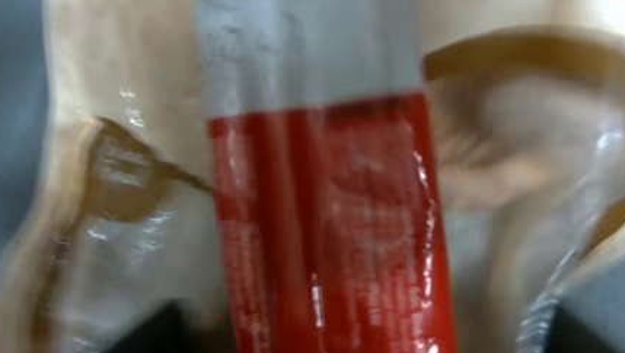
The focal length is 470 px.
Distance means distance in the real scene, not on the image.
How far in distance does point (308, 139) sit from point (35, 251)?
0.07 meters

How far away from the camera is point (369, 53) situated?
66mm

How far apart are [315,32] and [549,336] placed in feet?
0.20

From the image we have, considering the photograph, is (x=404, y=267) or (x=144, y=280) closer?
(x=404, y=267)

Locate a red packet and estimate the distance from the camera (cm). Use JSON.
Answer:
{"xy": [324, 185], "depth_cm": 6.7}

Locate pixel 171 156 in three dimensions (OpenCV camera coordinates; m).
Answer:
(-0.027, -0.004, 0.094)

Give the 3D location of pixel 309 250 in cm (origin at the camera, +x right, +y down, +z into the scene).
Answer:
(0.0, 1.0, 6.7)

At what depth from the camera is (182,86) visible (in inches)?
3.66

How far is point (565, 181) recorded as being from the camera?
84mm

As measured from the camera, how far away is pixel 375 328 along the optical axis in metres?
0.07

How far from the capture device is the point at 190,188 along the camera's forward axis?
0.09 meters

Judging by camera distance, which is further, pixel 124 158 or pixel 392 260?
pixel 124 158

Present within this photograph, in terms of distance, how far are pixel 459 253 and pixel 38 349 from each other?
3.26 inches

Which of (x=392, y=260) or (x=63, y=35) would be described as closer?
(x=392, y=260)

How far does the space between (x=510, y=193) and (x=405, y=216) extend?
31 mm

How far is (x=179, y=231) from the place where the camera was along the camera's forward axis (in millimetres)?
95

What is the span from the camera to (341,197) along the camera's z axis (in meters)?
0.07

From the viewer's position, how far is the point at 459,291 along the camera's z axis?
86mm
